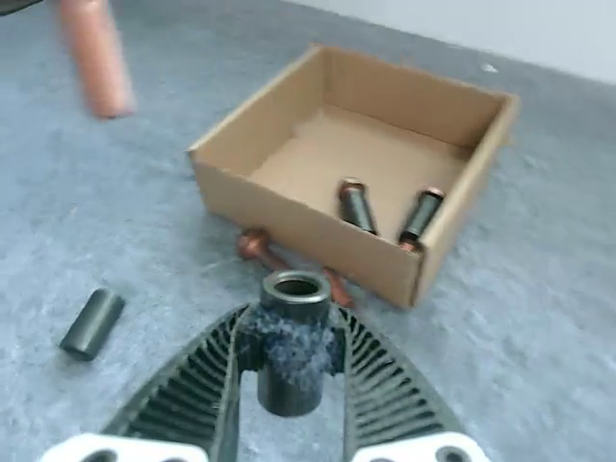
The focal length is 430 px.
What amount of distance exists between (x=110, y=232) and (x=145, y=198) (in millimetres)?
35

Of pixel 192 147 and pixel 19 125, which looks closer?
pixel 192 147

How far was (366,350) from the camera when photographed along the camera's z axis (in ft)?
0.336

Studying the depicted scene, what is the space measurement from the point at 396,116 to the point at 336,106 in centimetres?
5.5

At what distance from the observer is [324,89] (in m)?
0.362

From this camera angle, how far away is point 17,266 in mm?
271

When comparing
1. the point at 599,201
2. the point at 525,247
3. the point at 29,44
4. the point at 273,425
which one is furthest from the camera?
the point at 29,44

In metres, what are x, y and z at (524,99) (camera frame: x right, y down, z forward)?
(0.176, -0.112, 0.373)

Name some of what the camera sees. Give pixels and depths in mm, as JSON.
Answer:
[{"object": "loose sleeve", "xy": [91, 322], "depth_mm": 224}]

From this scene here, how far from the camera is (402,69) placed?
1.037 ft

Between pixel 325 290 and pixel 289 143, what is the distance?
0.248m

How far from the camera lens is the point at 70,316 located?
0.244 metres

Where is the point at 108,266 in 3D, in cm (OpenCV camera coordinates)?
(-12.9, 2.2, 26.8)

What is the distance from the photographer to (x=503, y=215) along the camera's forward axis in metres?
0.284

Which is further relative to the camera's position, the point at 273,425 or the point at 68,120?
the point at 68,120

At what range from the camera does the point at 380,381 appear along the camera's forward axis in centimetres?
9.2

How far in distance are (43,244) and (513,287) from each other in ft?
0.953

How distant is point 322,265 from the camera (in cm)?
26.1
